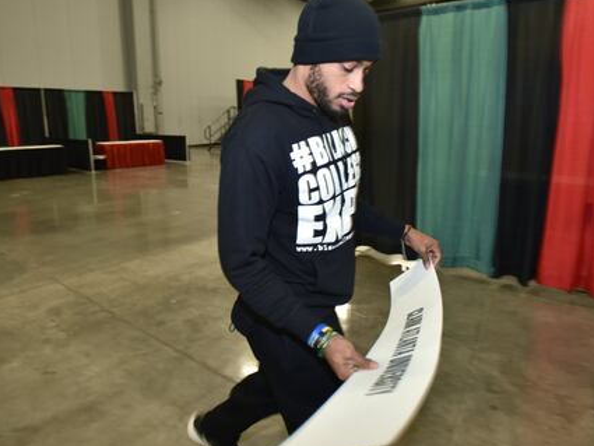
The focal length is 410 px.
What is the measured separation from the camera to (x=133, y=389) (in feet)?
6.48

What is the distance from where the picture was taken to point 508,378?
1.92 metres

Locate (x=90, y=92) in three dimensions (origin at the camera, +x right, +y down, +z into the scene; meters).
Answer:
(-4.91, -3.13, 10.04)

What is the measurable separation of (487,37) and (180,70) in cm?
1097

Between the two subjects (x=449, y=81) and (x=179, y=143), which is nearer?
(x=449, y=81)

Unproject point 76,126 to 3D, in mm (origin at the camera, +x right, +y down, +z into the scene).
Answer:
(-5202, -2312, 10029)

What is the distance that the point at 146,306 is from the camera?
2.80 metres

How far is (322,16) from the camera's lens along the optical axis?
2.87 ft

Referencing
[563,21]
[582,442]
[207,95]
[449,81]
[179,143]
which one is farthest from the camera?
[207,95]

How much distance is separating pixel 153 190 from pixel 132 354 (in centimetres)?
477

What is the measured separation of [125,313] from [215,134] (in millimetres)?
11922

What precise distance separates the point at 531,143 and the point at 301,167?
242 cm

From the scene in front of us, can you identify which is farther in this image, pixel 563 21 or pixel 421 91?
pixel 421 91

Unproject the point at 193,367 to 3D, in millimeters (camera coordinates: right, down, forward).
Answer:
(-511, 717, 2139)

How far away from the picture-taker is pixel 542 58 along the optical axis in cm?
257

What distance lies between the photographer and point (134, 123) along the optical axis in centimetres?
1099

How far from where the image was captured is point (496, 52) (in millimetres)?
2734

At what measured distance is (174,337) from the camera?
7.90 feet

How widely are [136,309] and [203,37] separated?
38.3ft

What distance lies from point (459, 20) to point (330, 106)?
249 cm

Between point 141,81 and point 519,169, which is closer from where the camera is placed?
point 519,169

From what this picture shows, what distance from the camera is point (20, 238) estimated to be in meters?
4.23

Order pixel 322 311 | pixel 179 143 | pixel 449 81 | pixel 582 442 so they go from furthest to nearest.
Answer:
pixel 179 143
pixel 449 81
pixel 582 442
pixel 322 311
